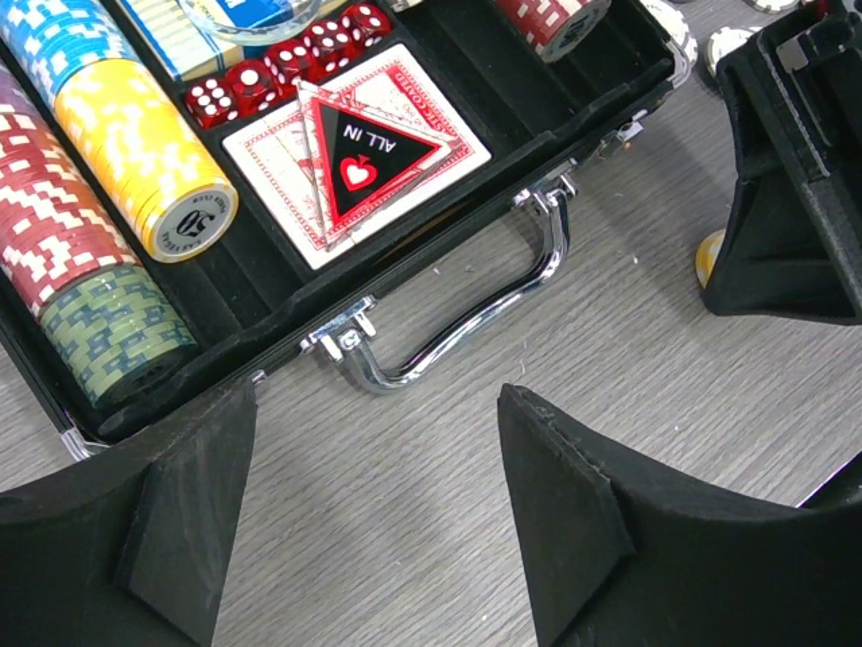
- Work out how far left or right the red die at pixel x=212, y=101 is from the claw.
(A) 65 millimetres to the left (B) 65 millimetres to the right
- (A) 65 millimetres to the left
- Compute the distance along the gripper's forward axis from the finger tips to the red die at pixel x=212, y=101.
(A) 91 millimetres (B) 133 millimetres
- (B) 133 millimetres
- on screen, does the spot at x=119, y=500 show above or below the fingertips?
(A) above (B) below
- (B) below
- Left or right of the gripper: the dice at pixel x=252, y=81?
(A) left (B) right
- (A) left
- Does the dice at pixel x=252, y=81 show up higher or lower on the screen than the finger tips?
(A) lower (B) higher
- (B) higher
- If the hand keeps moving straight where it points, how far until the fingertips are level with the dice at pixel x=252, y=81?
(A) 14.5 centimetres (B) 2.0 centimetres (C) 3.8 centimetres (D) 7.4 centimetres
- (A) 14.5 centimetres
